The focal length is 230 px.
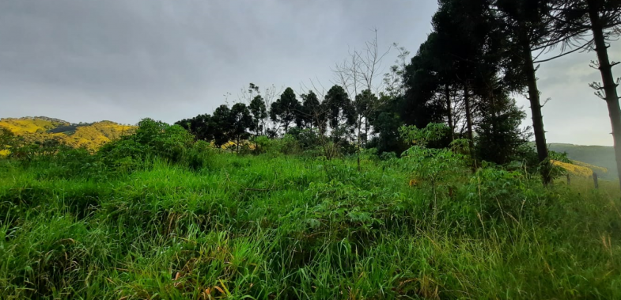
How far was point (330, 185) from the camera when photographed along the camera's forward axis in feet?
9.24

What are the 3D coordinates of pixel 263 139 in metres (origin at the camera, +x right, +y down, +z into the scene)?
(-1.83, -0.40, 8.88)

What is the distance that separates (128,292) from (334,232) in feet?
4.98

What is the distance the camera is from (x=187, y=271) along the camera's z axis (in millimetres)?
1650

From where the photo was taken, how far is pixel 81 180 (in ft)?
10.7

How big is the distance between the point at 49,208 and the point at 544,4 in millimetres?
9009

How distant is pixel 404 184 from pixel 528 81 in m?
4.87

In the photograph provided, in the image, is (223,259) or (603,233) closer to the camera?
(223,259)

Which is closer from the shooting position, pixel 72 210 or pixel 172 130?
pixel 72 210

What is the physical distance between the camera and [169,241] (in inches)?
82.8

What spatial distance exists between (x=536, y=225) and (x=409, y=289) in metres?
1.88

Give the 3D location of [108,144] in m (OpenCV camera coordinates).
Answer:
(-4.22, -0.12, 4.76)

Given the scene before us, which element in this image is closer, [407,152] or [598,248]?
[598,248]

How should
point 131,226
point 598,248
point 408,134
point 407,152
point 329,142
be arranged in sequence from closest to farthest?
point 598,248, point 131,226, point 407,152, point 408,134, point 329,142

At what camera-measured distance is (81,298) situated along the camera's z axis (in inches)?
56.7

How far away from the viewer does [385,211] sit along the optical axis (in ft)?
8.87

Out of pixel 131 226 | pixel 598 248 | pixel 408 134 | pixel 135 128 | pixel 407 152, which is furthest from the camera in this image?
pixel 135 128

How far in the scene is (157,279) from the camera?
4.84ft

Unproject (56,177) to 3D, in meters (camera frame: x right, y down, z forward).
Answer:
(-3.72, 0.40, 3.32)

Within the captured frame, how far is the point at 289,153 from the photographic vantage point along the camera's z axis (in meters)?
9.12

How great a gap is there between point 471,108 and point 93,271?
45.2ft

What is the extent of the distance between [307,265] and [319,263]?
12 cm

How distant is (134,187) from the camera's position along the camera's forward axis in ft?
9.55
